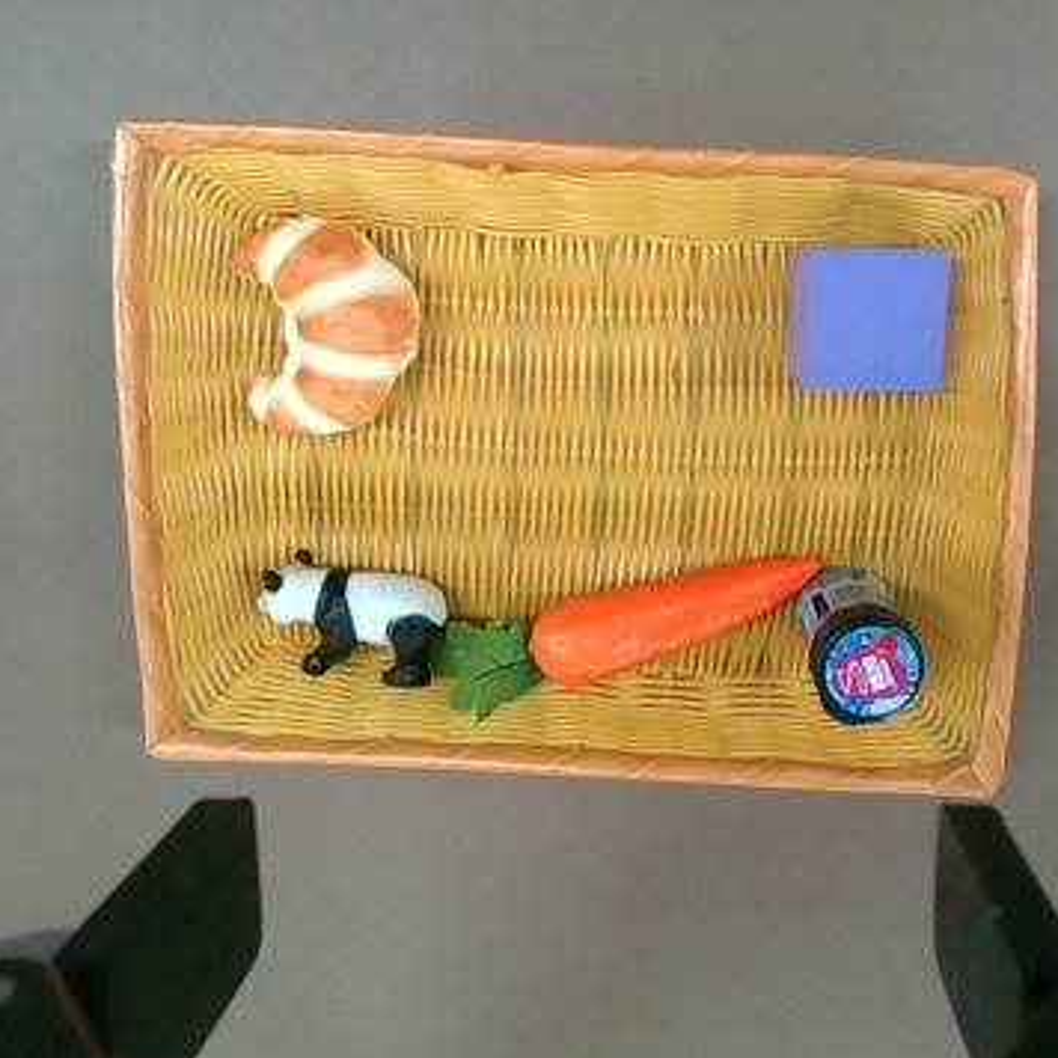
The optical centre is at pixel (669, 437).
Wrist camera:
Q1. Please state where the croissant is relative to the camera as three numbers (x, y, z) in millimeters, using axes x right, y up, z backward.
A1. [-139, 52, -505]

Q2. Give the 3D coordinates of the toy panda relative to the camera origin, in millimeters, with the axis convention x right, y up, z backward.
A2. [-148, -79, -547]

